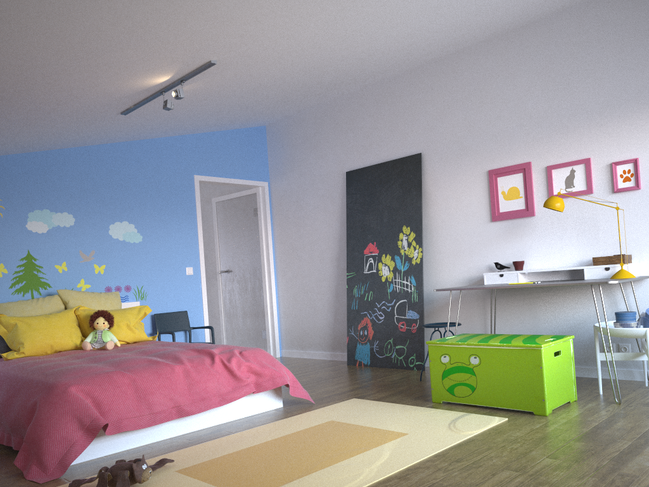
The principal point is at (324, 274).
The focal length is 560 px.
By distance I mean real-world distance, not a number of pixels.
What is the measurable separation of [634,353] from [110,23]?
11.6 feet

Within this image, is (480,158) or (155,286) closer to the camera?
(480,158)

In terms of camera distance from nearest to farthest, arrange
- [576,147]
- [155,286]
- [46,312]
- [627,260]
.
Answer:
[627,260] < [576,147] < [46,312] < [155,286]

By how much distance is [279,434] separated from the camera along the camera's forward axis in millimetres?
3274

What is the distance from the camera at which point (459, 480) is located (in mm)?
2356

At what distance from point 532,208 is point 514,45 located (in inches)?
53.5

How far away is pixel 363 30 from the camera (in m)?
3.52

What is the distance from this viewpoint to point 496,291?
4.81 m

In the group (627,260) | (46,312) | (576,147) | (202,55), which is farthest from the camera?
(46,312)

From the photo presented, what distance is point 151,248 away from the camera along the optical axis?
569 centimetres

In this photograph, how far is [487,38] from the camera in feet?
15.5

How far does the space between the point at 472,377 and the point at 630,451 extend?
1129 mm

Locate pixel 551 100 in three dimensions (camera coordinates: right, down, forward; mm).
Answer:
(1782, -1367, 4414)

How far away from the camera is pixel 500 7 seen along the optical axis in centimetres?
375

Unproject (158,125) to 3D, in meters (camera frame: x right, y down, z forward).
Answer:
(-1.52, -1.36, 5.14)

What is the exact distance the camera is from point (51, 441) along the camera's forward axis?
285 cm

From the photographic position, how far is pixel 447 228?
16.8 feet

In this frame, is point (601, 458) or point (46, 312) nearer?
point (601, 458)

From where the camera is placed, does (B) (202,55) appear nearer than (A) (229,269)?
Yes

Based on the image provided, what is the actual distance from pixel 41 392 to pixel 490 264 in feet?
11.6

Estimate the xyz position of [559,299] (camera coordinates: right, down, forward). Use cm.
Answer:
(185, 20, 443)

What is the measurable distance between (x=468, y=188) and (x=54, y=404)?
365 cm

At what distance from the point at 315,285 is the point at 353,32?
3.31 metres
